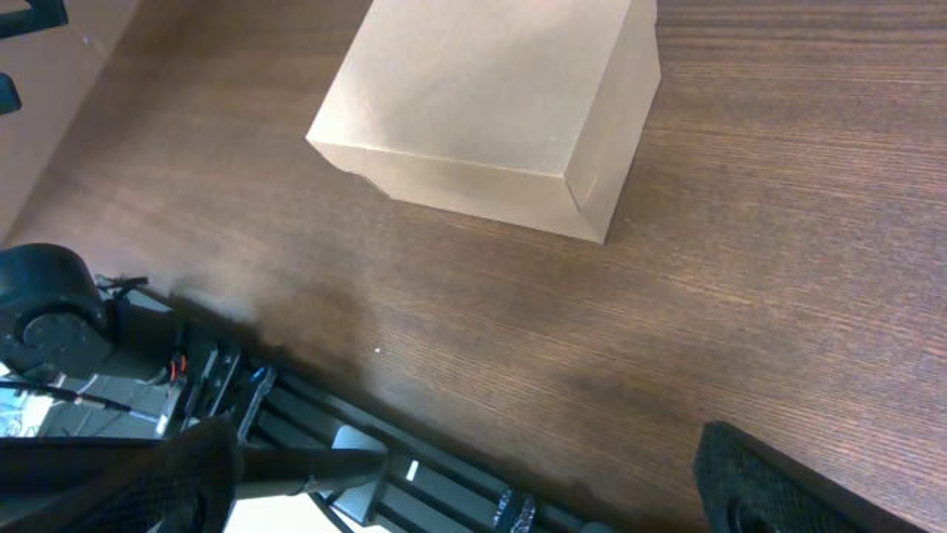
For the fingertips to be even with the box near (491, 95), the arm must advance 21 centimetres.
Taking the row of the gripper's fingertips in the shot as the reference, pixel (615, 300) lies above it.
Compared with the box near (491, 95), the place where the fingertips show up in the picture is lower.
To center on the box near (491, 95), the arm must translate right.
